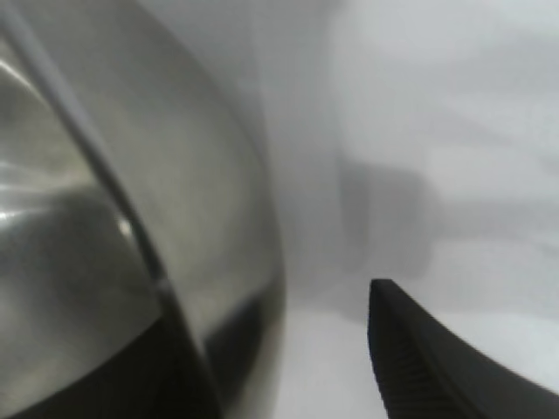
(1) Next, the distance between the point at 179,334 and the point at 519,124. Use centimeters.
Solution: ~9.6 centimeters
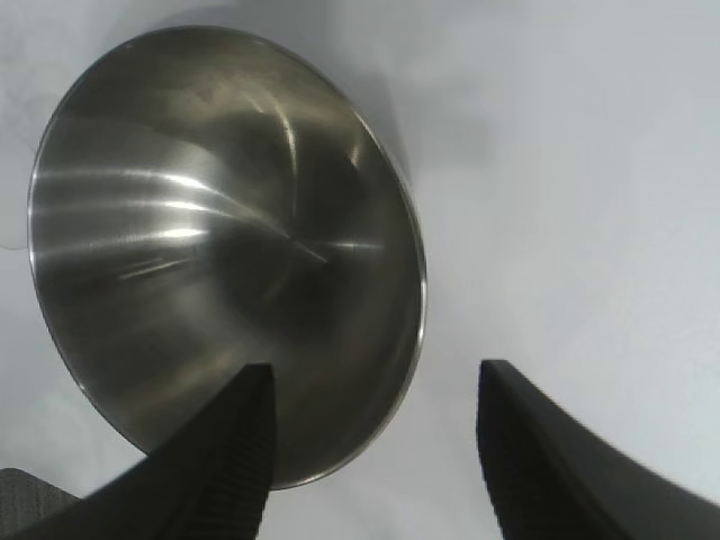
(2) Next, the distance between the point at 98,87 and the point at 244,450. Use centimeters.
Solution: ~20.9 centimeters
